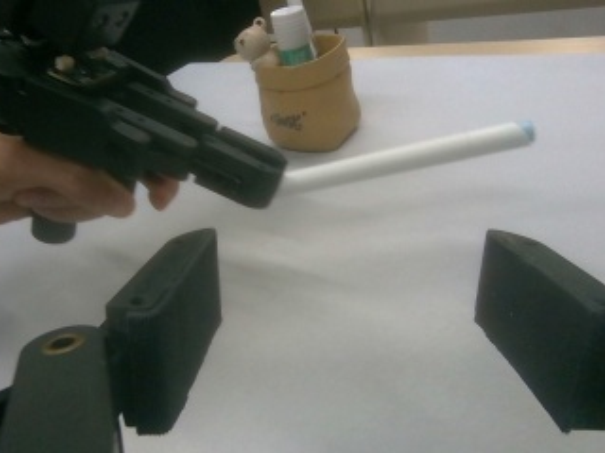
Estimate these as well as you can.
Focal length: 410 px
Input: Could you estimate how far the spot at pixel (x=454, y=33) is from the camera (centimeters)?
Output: Roughly 172.0 centimeters.
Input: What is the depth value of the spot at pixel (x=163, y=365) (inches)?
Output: Somewhere near 2.6 inches.
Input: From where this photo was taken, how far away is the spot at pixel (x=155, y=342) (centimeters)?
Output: 6.6 centimeters from the camera.
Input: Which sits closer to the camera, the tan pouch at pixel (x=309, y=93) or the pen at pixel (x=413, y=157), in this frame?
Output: That would be the pen.
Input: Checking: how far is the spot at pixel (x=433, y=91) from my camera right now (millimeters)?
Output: I'd say 390 millimeters.
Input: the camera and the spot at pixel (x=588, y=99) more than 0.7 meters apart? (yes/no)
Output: No
